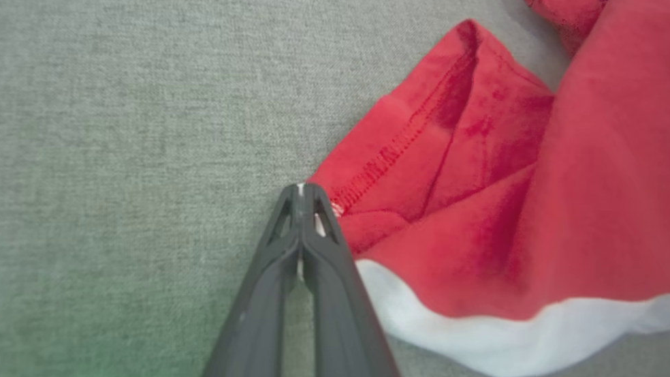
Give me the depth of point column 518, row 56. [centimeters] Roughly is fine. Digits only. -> 18
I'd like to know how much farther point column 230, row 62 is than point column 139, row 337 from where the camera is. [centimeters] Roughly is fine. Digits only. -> 4
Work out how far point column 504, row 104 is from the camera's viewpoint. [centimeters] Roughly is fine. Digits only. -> 15
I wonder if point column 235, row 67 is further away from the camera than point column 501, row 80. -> no
